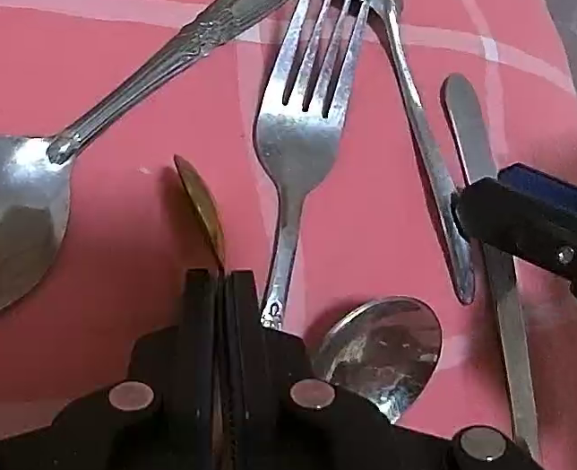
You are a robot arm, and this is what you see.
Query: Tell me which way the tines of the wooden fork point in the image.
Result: Up, but the fork is metal.
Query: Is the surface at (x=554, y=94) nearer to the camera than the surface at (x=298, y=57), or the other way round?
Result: the surface at (x=298, y=57)
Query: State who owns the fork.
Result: The photo doesn't show who owns the fork, so I can't tell.
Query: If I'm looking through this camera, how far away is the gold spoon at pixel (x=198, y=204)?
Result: around 12.9 centimetres
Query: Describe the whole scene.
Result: Several pieces of metal cutlery, including spoons and a fork, are spread out on a cloth with pale stripes. Dark gripper parts reach in from the bottom and right edges, and a thin utensil stands between the fingers at the bottom.
